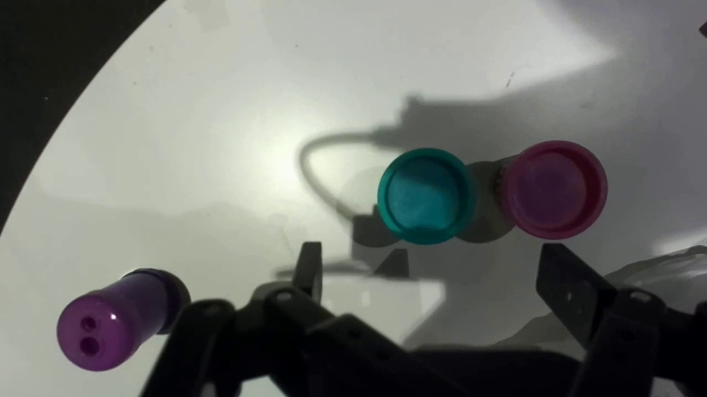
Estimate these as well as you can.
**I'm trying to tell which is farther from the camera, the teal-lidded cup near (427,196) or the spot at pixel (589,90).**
the spot at pixel (589,90)

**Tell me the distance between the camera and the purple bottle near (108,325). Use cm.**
22.7 centimetres

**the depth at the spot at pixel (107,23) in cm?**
26.3 centimetres

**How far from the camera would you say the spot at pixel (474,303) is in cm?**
27.4 centimetres

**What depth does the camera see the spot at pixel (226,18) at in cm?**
25.9 centimetres

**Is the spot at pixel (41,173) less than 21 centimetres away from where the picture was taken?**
no

